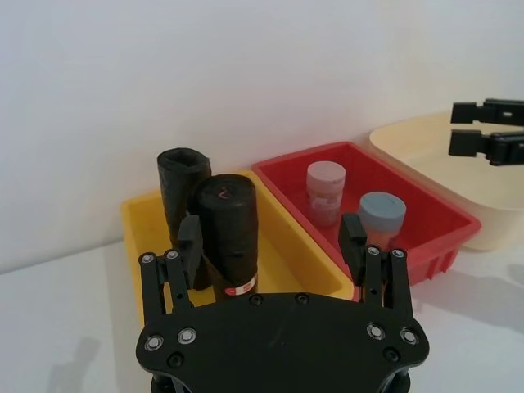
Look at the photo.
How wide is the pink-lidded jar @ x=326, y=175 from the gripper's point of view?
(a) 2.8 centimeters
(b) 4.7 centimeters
(b)
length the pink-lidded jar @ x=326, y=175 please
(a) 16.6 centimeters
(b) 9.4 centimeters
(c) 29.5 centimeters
(b)
